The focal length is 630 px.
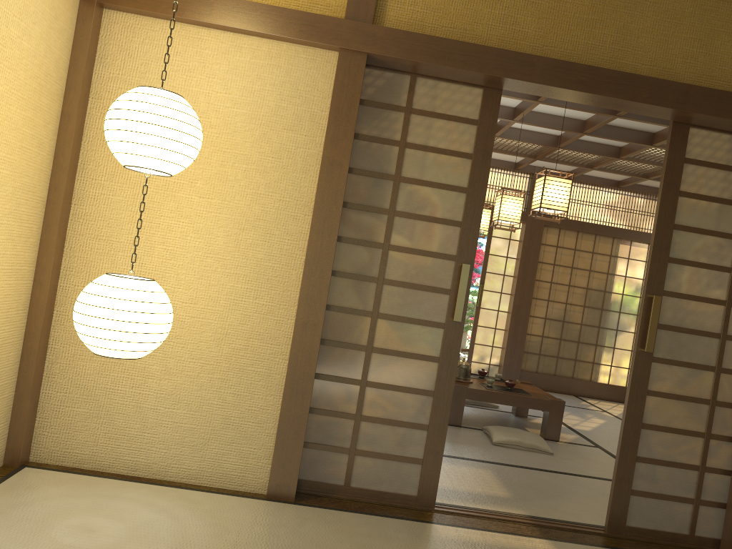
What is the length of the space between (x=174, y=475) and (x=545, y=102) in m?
4.31

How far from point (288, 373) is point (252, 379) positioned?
0.62 feet

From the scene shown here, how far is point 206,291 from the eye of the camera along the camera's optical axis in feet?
10.2

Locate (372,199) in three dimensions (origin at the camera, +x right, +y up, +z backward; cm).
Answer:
(3, 39, -330)

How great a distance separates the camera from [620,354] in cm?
876

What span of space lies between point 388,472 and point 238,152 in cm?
181

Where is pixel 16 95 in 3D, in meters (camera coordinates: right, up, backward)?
(-1.41, 0.72, -2.56)

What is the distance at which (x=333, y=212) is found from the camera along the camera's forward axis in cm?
311

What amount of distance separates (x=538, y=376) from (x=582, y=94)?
238 inches

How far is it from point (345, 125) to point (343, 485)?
6.04 ft

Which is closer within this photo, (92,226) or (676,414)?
(92,226)

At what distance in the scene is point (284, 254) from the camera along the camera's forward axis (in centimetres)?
314

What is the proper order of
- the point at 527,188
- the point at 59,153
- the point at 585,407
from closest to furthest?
the point at 59,153 → the point at 585,407 → the point at 527,188

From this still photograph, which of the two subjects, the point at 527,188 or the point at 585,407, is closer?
the point at 585,407

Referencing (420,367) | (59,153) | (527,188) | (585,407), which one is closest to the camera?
(59,153)

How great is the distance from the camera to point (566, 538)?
10.5 feet

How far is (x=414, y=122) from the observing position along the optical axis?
3313 millimetres

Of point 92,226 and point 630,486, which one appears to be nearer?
point 92,226

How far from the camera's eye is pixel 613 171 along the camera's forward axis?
25.7 feet

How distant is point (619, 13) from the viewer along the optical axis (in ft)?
10.6

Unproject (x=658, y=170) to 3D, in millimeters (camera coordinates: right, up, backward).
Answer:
(3472, 1237, -7538)

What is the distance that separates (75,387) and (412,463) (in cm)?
173

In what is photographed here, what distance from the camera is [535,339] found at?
28.5ft
